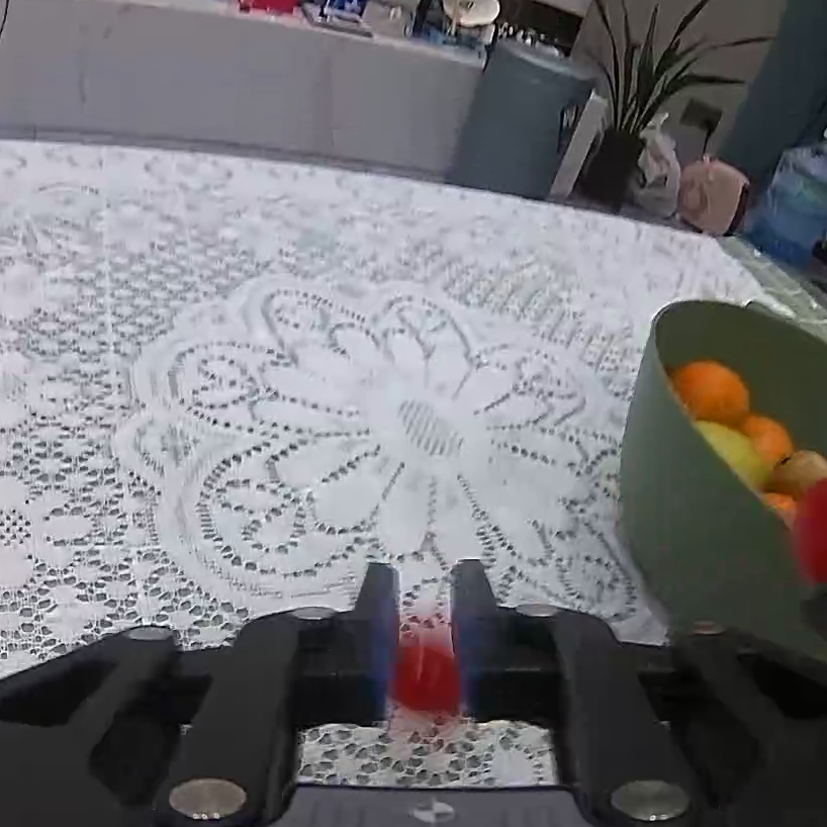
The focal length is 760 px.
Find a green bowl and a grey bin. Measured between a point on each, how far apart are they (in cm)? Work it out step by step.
Green bowl: pixel (690, 523), depth ≈ 24.7 cm
Grey bin: pixel (523, 114), depth ≈ 161.6 cm
Offset across the image ≈ 69.5 cm
Depth offset = 161.6 - 24.7 = 136.9 cm
Total distance = √(offset across the image² + depth offset²) = √(69.5² + 136.9²) = 153.5 cm
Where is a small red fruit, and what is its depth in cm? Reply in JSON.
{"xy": [425, 670], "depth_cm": 20.5}
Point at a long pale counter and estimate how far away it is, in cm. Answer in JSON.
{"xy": [123, 49], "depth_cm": 139.0}
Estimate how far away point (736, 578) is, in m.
0.235
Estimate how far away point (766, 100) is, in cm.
238.8
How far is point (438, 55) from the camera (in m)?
1.680
